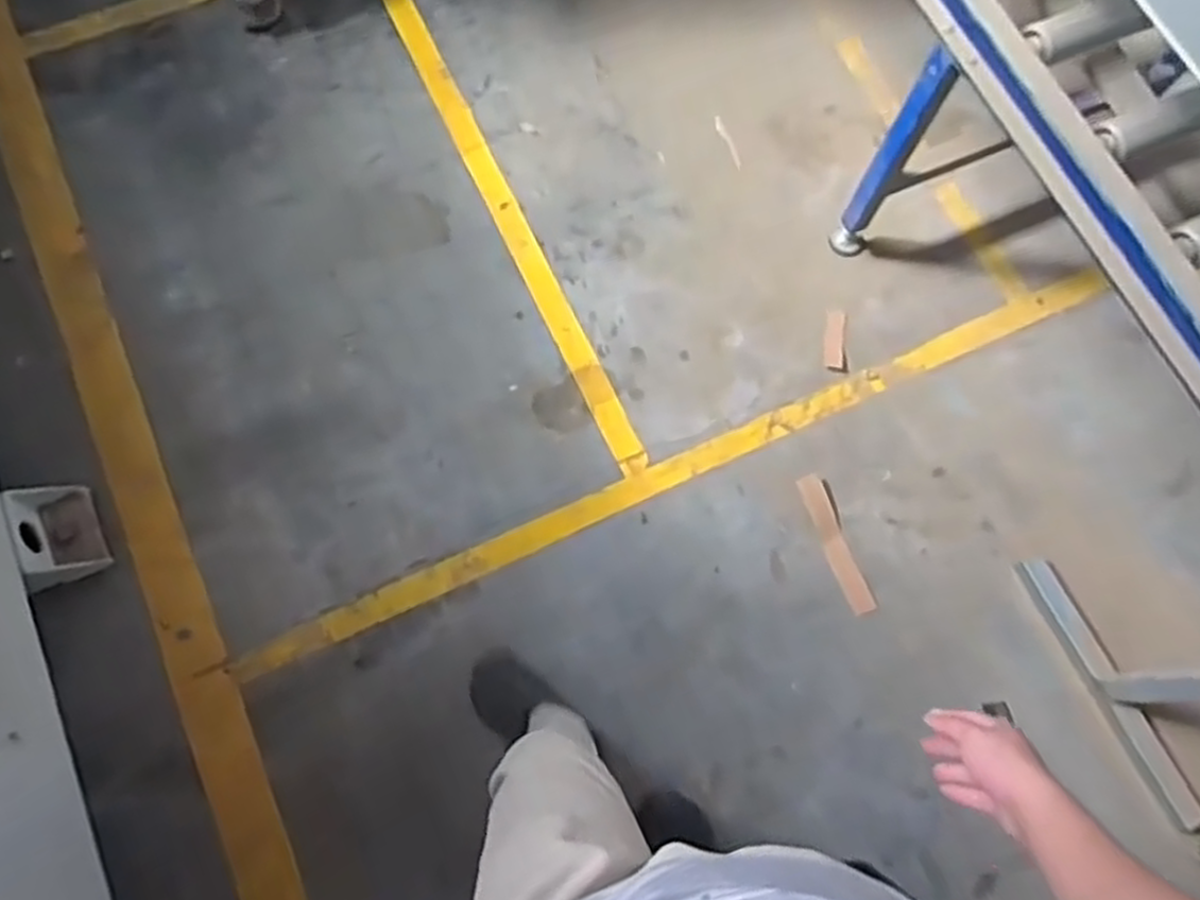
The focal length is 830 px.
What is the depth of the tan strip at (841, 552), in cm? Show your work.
Edges: (806, 475), (865, 613)
Actual size ≈ 26.7 cm
Size in pixels = √((865 - 806)² + (613 - 475)²) = 150 px
Distance from the camera = focal length · actual size / size in pixels = 830 · 26.7 / 150 = 147.7 cm
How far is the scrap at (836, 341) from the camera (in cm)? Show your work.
Edges: (835, 309), (836, 371)
Actual size ≈ 12.1 cm
Size in pixels = √((836 - 835)² + (371 - 309)²) = 62 px
Distance from the camera = focal length · actual size / size in pixels = 830 · 12.1 / 62 = 162.0 cm
